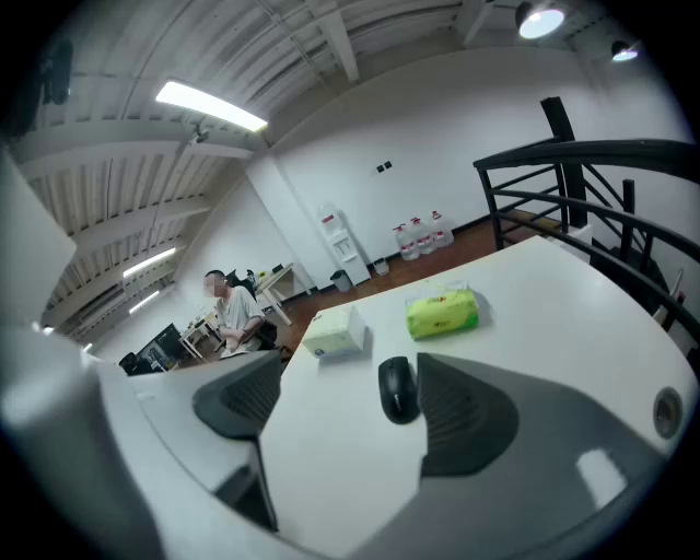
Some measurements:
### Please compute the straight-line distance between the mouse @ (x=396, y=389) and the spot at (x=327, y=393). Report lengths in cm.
16 centimetres

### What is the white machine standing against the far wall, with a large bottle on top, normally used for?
It is normally used for dispensing drinking water.

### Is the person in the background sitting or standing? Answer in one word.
Sitting

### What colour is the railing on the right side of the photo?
The railing is black.

